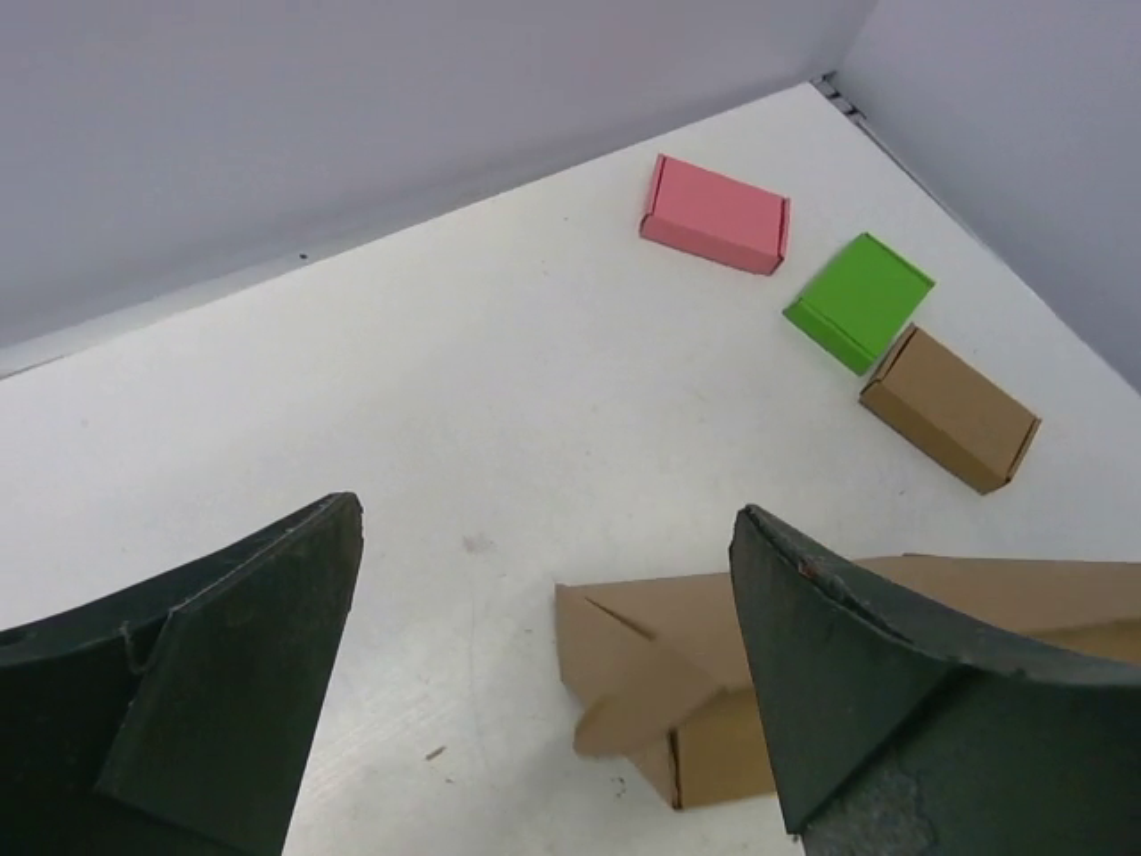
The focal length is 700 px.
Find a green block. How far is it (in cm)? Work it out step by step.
Pixel: (853, 307)
Edge pixels: (823, 270), (898, 330)
Span in the image = √((898 − 823)² + (330 − 270)²) = 96 px
Physical span ≈ 8.3 cm
Depth = focal length × physical span ÷ span in the image = 700 × 8.3 ÷ 96 = 60.5 cm
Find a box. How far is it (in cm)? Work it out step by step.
Pixel: (710, 214)
Edge pixels: (649, 194), (786, 240)
Span in the image = √((786 − 649)² + (240 − 194)²) = 145 px
Physical span ≈ 13.0 cm
Depth = focal length × physical span ÷ span in the image = 700 × 13.0 ÷ 145 = 62.8 cm
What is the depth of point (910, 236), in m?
0.704
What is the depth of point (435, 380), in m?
0.518
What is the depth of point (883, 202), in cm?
71.9
